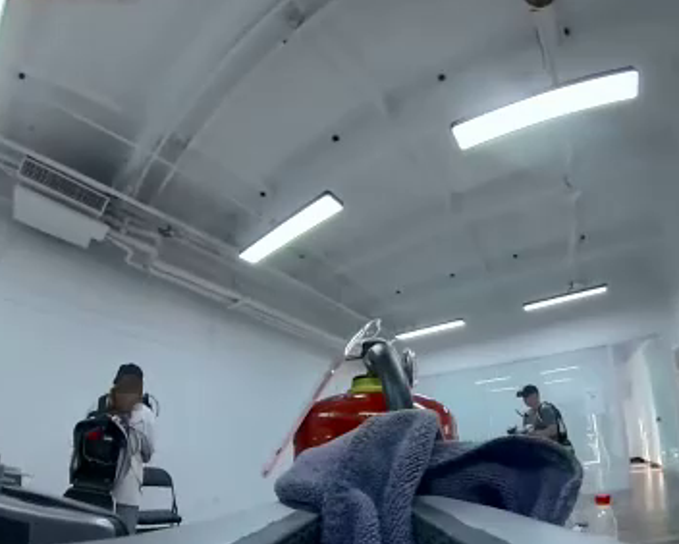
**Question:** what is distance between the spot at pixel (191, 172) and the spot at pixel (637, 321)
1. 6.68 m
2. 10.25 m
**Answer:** 1.

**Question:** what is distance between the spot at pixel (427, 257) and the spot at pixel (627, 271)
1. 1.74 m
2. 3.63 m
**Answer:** 2.

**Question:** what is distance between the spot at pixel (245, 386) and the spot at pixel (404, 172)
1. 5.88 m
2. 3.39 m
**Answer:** 2.

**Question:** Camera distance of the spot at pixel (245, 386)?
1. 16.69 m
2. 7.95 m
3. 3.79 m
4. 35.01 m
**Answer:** 3.

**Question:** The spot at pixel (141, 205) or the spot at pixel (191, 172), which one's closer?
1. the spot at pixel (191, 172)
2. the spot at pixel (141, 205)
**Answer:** 2.

